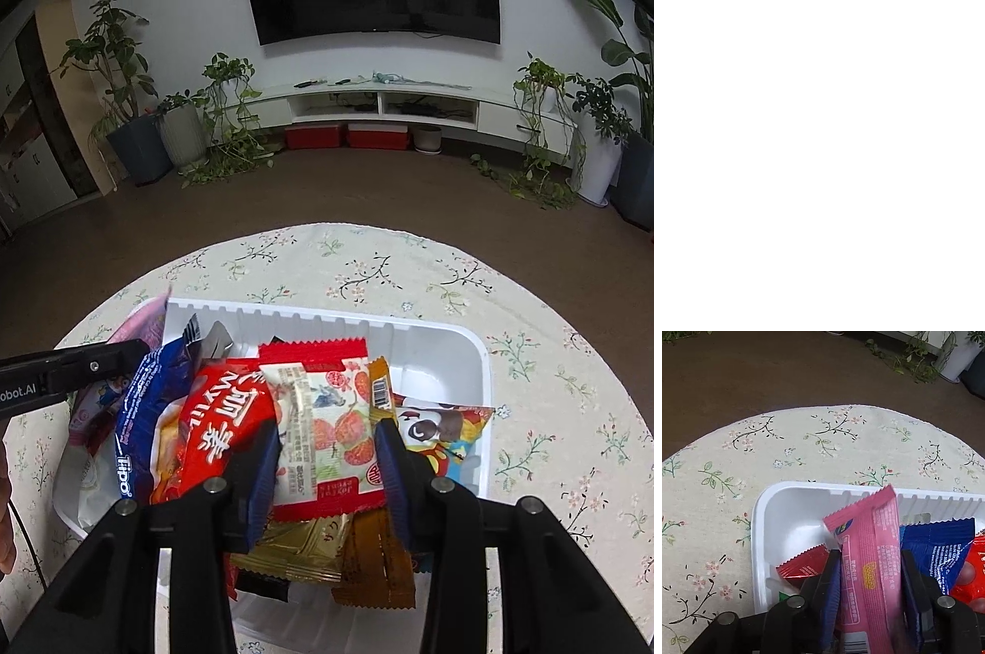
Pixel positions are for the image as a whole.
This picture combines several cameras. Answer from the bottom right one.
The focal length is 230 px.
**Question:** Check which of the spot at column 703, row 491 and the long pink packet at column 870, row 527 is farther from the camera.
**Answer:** The spot at column 703, row 491

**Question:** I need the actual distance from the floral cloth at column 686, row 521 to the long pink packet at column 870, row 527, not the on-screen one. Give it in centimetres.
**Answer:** 12.0 cm

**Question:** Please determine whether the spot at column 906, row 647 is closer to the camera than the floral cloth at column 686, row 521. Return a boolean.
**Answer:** True

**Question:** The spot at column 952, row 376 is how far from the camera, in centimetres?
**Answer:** 183.6 cm

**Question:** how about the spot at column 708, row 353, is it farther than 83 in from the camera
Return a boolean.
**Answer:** False

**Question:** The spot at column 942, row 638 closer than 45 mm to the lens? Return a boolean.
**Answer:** False

